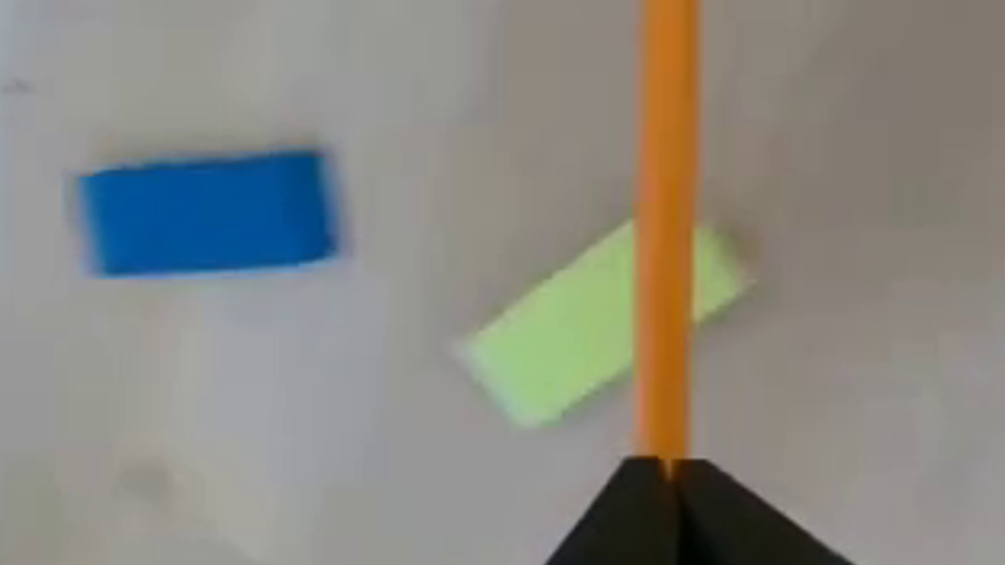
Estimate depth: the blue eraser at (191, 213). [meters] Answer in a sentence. The blue eraser at (191, 213) has a depth from the camera of 0.197 m.
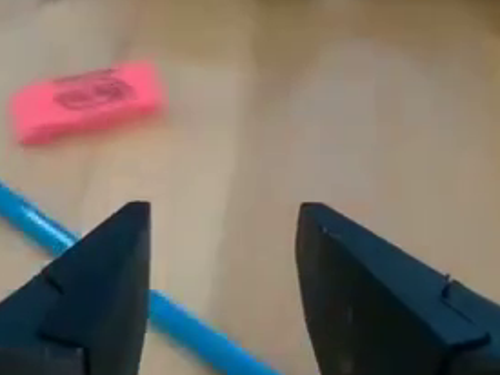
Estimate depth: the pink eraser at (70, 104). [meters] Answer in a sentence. The pink eraser at (70, 104) has a depth from the camera of 0.199 m.
